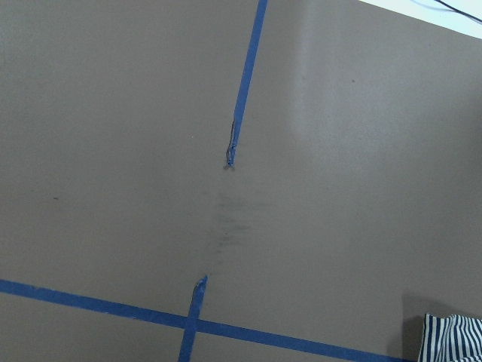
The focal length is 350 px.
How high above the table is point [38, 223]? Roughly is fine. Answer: Point [38, 223] is 0 centimeters above the table.
